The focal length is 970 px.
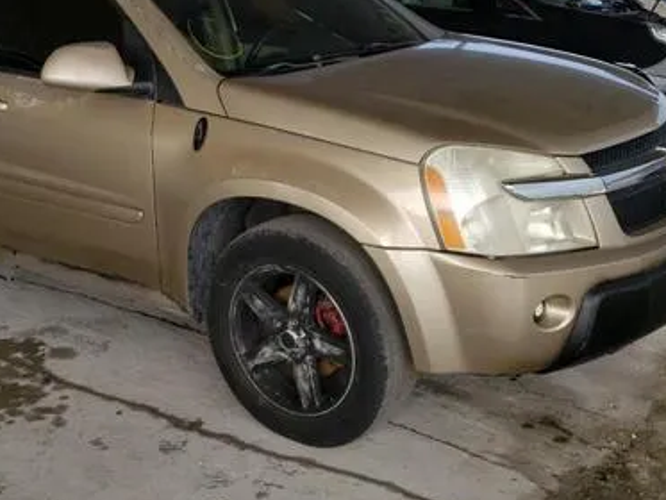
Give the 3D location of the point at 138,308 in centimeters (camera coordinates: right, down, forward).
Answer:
(-86, 26, 423)

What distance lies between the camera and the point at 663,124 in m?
3.29

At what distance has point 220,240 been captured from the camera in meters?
3.30

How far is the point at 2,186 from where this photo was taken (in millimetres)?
3718

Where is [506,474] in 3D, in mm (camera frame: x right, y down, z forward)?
(520, 675, 3046)

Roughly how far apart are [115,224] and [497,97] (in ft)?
4.59

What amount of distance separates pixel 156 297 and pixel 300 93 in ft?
3.18

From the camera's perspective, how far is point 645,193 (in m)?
3.05

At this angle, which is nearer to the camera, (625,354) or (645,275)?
(645,275)

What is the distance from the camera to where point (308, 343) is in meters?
3.07

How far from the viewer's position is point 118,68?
10.3ft

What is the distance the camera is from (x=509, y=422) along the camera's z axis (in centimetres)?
336

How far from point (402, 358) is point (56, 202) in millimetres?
1483

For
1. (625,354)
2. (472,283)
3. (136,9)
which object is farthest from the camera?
(625,354)

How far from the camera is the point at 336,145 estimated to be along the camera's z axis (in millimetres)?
2851

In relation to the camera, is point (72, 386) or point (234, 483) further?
point (72, 386)

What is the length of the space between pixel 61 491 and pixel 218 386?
0.83 meters

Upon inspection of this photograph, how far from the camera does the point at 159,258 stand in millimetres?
3362

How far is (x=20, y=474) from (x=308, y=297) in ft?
3.43

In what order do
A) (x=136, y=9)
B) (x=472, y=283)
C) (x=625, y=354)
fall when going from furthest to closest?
(x=625, y=354), (x=136, y=9), (x=472, y=283)

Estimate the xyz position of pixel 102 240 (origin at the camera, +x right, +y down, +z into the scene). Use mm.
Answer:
(-844, -34, 3489)

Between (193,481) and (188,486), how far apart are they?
33mm
